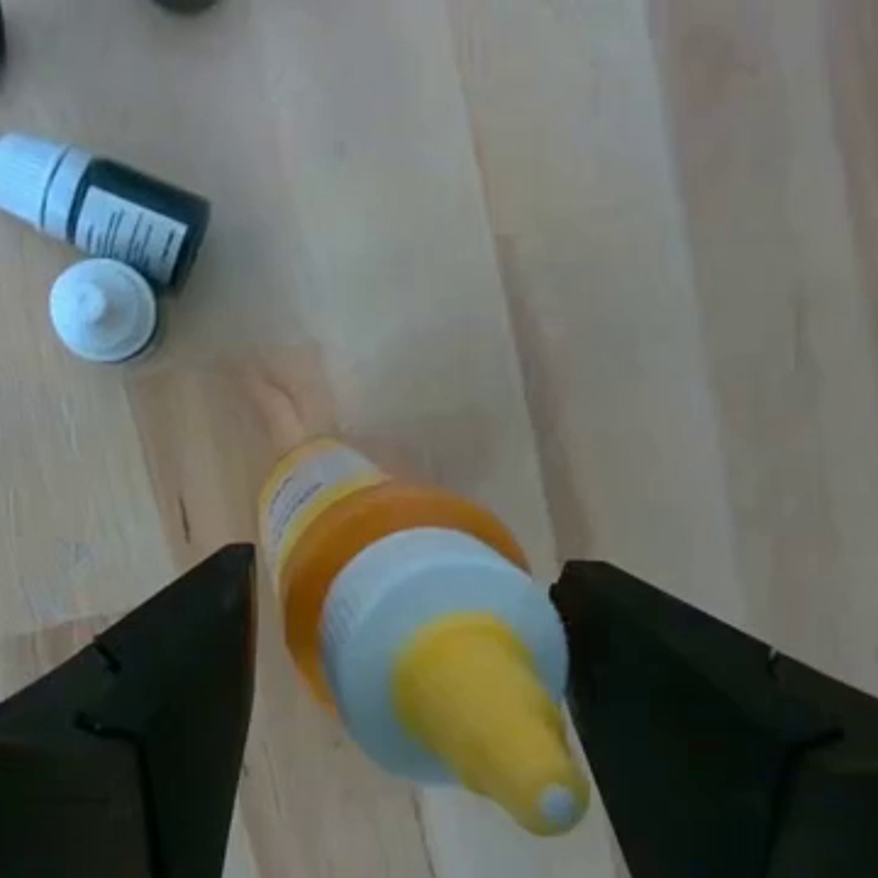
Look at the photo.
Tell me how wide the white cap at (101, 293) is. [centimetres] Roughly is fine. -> 2
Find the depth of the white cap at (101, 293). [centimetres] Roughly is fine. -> 13
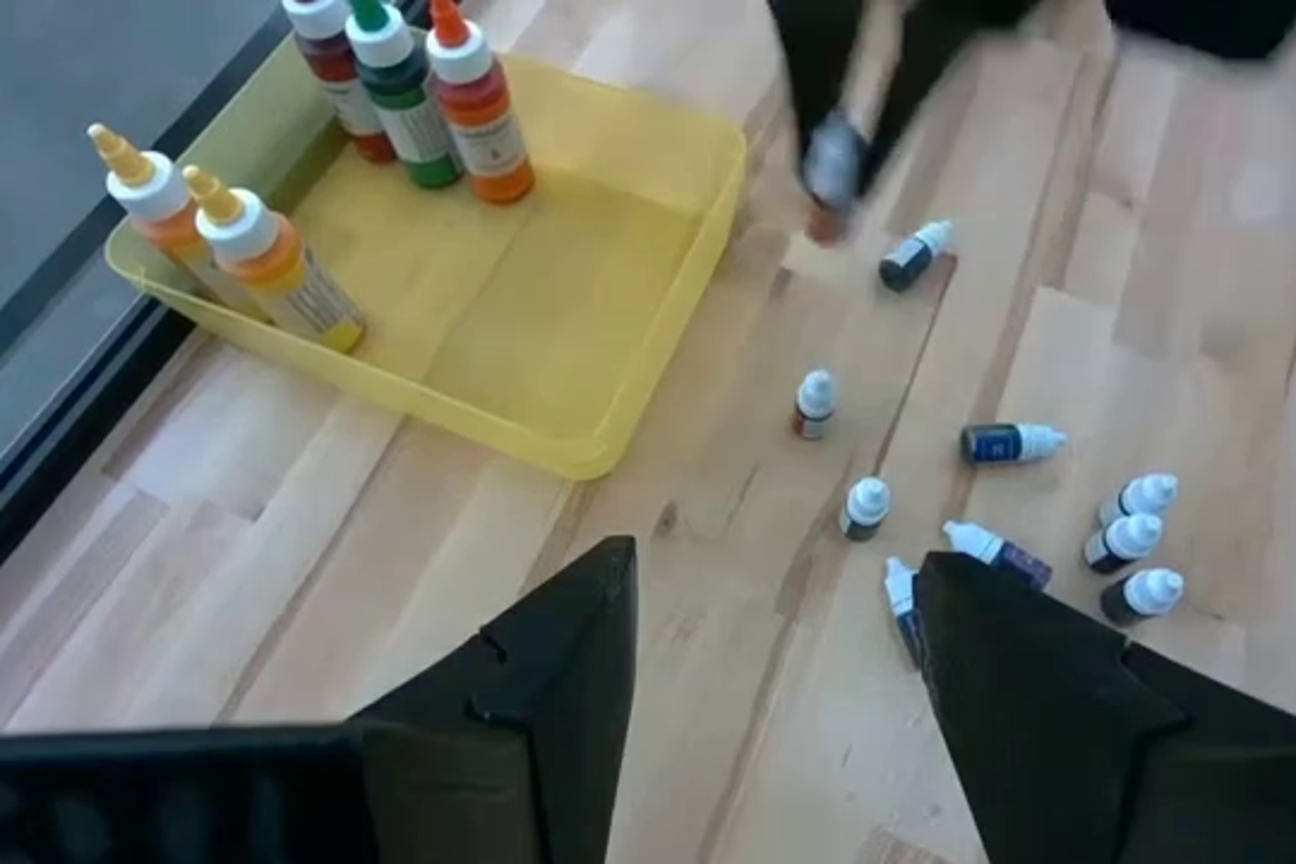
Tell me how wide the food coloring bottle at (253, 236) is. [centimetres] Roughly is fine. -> 3
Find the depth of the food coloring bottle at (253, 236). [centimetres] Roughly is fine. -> 32
